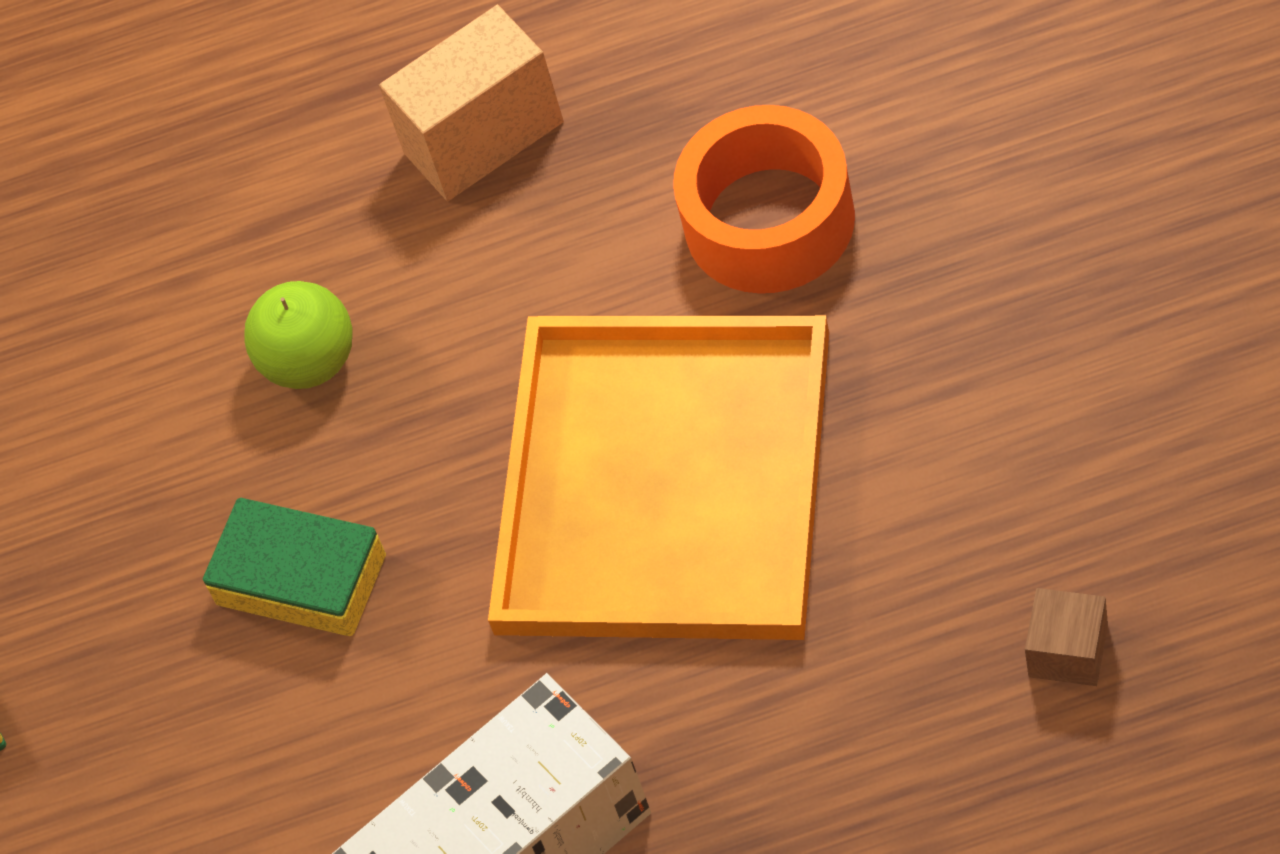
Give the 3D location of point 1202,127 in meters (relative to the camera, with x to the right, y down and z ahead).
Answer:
(0.337, -0.180, 2.114)

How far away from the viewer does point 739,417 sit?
2.06m

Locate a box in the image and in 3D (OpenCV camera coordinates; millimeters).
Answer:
(472, 102), at (-101, -195, 2119)

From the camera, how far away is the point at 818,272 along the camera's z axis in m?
2.10

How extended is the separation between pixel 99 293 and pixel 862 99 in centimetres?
48.5

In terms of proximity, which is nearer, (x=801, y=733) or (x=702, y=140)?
(x=801, y=733)

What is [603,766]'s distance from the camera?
1.88 meters

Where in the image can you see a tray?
(662, 478)

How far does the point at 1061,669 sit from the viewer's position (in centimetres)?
192.9

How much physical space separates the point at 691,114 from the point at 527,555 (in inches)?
12.56

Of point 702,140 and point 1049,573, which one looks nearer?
point 1049,573

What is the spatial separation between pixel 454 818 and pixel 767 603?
23.3cm

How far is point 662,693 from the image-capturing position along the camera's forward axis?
1976 millimetres

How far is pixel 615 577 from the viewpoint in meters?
2.02

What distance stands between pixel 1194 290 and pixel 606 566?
380 millimetres

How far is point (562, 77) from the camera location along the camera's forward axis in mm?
2208

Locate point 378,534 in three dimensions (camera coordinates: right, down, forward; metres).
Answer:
(-0.153, 0.063, 2.058)

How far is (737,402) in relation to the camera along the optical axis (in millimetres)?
2062
